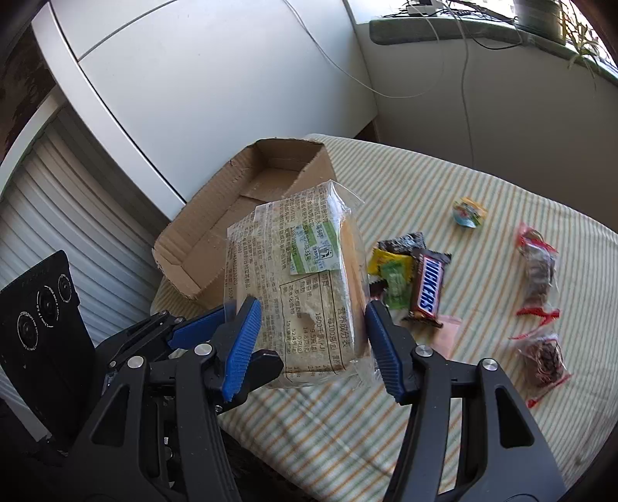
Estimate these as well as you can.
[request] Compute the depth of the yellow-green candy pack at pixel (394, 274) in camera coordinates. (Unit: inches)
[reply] 8.4
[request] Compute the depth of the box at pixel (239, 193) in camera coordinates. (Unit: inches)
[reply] 15.4
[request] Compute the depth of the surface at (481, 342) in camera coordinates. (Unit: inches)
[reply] 6.1
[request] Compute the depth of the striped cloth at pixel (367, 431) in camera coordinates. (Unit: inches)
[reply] 5.7
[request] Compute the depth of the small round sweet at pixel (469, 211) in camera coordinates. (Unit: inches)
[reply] 8.3
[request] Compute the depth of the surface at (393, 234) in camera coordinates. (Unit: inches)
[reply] 9.9
